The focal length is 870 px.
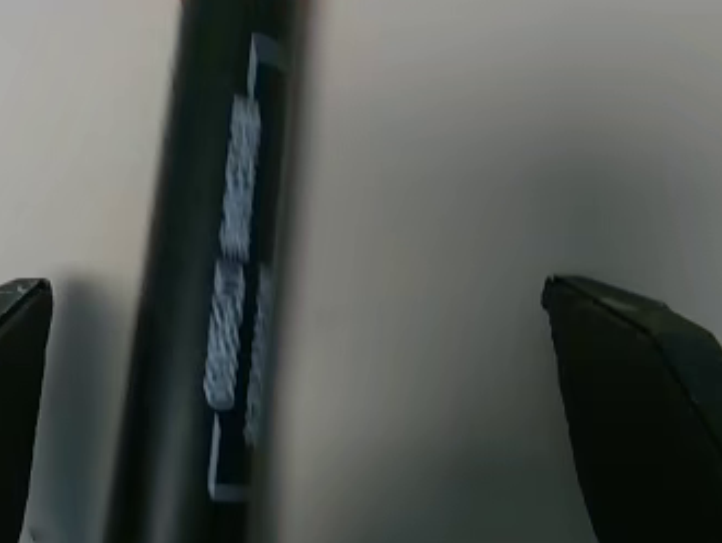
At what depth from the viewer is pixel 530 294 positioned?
0.426ft

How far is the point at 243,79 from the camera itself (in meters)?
0.116

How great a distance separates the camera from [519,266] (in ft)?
0.428

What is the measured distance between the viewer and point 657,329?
10.3 centimetres

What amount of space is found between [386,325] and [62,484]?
5.2 cm

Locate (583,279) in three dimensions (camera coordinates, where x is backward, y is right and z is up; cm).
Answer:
(-12.3, 3.0, -0.1)

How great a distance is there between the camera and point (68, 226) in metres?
0.127

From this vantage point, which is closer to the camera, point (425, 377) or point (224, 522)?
point (224, 522)

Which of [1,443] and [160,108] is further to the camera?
[160,108]

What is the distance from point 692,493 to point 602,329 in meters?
0.025

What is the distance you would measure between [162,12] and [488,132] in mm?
55

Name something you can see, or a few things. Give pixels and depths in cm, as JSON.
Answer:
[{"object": "red marker", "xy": [219, 202], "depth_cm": 11.2}]

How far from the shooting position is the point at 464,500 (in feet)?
0.401

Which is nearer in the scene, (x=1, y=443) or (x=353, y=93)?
(x=1, y=443)

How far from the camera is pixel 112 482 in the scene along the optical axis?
0.350 feet

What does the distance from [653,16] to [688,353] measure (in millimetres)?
65

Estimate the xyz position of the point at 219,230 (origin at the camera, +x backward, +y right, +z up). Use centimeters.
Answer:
(-11.1, -1.8, 0.5)

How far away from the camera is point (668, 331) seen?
0.103 meters
